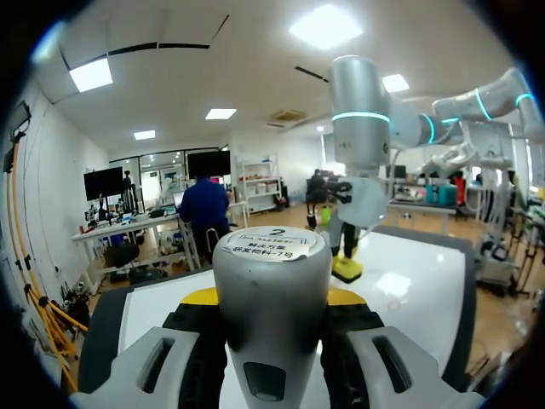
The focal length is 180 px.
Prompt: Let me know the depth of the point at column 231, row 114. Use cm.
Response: 362.4cm

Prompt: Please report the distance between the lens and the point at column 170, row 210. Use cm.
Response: 186.1cm

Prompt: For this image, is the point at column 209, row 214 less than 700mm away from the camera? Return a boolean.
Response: False

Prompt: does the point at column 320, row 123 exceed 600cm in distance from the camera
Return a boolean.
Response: False

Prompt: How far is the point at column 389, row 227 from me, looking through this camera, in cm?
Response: 70.9cm

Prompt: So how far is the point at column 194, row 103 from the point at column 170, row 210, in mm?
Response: 2244mm

